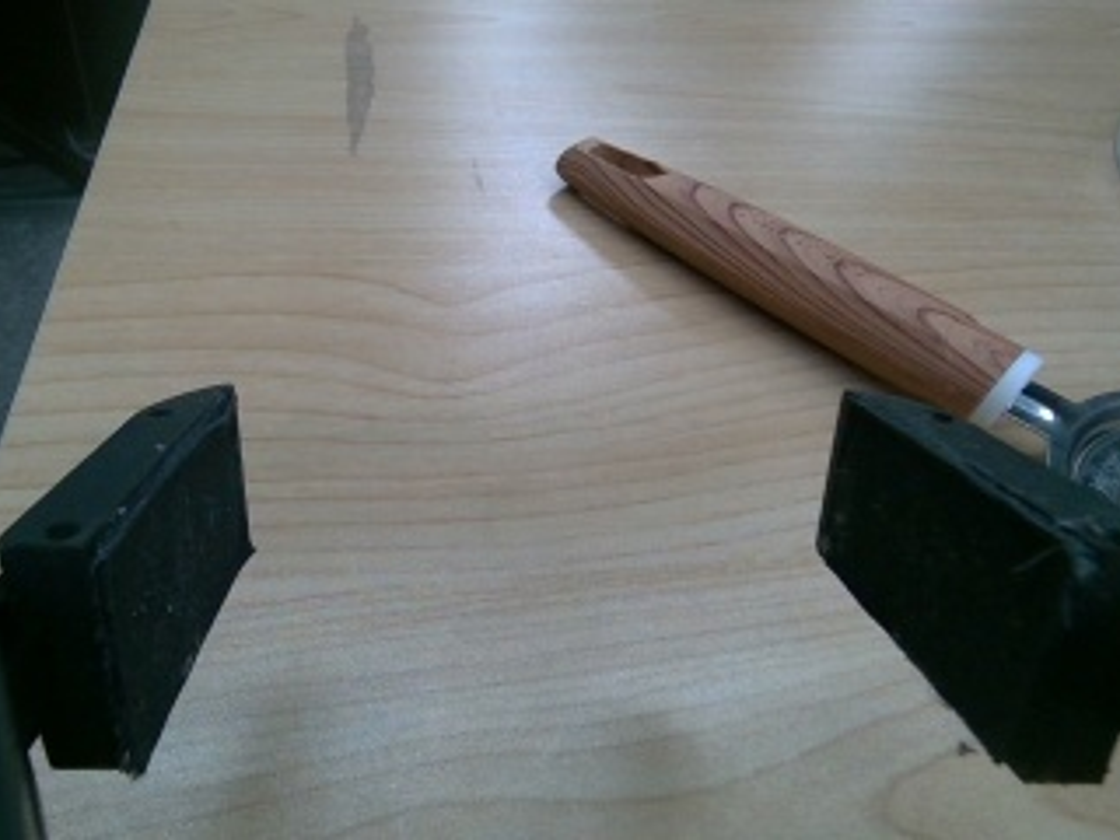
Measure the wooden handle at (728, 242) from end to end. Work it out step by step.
Real size: about 12.1 cm
Endpoints: (562, 154), (1013, 394)
Size in the image = sqrt((1013 - 562)^2 + (394 - 154)^2) = 511 px
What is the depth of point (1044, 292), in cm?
20.0
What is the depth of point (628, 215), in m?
0.198
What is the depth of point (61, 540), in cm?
6.3
